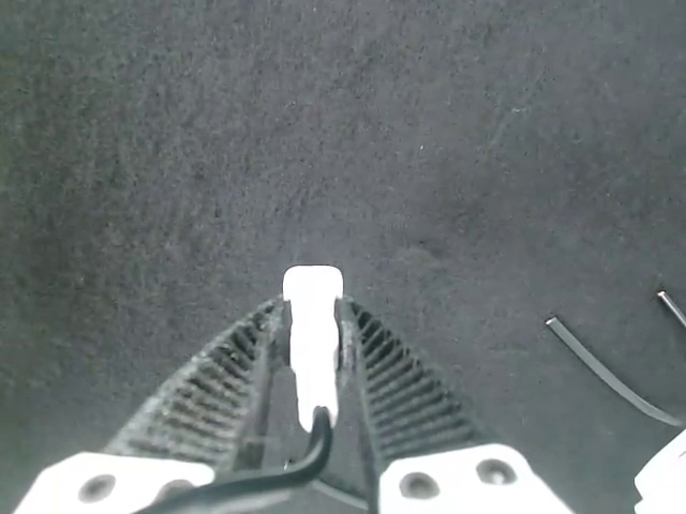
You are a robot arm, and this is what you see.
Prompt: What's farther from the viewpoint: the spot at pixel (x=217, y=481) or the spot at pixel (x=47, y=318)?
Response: spot at pixel (x=47, y=318)

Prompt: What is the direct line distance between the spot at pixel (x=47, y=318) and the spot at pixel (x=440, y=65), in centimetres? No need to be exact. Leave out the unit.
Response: 19

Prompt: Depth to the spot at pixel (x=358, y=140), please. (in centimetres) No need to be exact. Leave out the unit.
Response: 18

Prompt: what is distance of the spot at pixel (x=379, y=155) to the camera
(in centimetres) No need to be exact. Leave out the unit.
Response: 19

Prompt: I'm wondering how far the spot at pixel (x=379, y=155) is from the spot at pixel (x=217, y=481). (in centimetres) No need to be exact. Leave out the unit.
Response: 14

